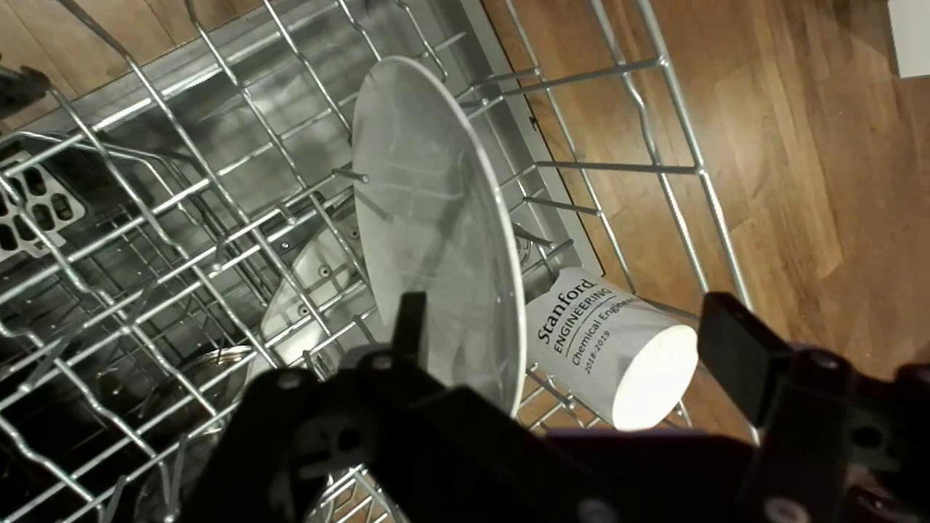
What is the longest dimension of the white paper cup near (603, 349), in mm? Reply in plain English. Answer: Taking its longest dimension, the white paper cup near (603, 349) measures about 113 millimetres.
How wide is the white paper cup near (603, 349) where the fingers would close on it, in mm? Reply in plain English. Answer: To grasp the white paper cup near (603, 349), the gripper must open about 77 millimetres.
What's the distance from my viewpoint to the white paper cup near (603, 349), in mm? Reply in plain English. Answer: The white paper cup near (603, 349) lies at roughly 330 millimetres from the camera.
